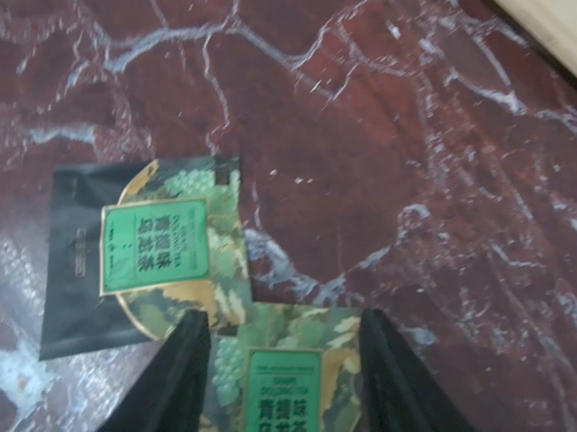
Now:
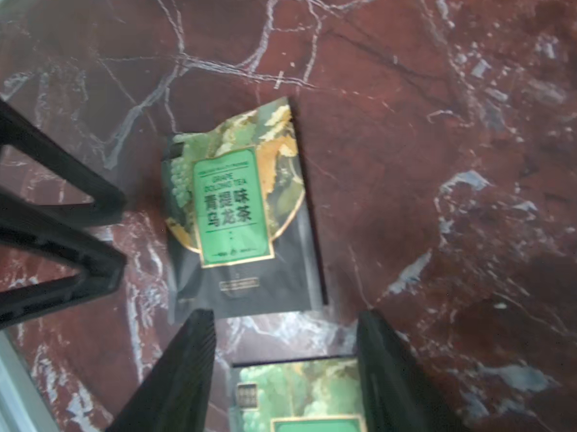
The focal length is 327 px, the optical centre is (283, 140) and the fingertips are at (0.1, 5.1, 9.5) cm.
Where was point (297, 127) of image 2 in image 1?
[321, 128]
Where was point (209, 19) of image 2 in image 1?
[267, 5]
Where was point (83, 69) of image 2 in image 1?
out of view
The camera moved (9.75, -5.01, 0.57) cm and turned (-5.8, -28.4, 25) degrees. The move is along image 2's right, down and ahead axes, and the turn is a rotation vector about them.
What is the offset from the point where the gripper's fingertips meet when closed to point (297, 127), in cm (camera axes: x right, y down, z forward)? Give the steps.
In image 1: (321, 128)
Lens distortion: small
With the camera's turn undone = (321, 128) rotated by (5.8, 28.4, -25) degrees = (488, 30)
Disparity in x = 488 - 297 = 191 px
Pixels from centre = 488 - 283 = 205 px
Depth = (focal length * move right - pixels from centre * move ahead) / disparity = (327 * 9.75 - 205 * 0.57) / 191 = (3188.25 - 116.85) / 191 = 3071.4 / 191 = 16.1 cm
Right of the camera = (x - centre x) * depth / focal length = (297 - 283) * 16.1 / 327 = 0.7 cm
Down from the camera = (y - centre y) * depth / focal length = (127 - 140) * 16.1 / 327 = -0.6 cm
From the fingertips = (right, down, depth) - fingertips = (0.7, -0.6, 16.1) - (0.1, 5.1, 9.5) = (0.6, -5.7, 6.6) cm
Between the fingers? no
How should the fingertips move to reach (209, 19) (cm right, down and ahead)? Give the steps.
In image 1: (267, 5)
Lens distortion: small
With the camera's turn undone = (267, 5) rotated by (5.8, 28.4, -25) degrees = (364, -60)
Disparity in x = 364 - 209 = 155 px
Pixels from centre = 364 - 283 = 81 px
Depth = (focal length * move right - pixels from centre * move ahead) / disparity = (327 * 9.75 - 81 * 0.57) / 155 = (3188.25 - 46.17) / 155 = 3142.08 / 155 = 20.3 cm
Right of the camera: about -4.6 cm
Down from the camera: about -7.0 cm
From the fingertips = (right, down, depth) - fingertips = (-4.6, -7.0, 20.3) - (0.1, 5.1, 9.5) = (-4.7, -12.1, 10.8) cm
Between the fingers? no
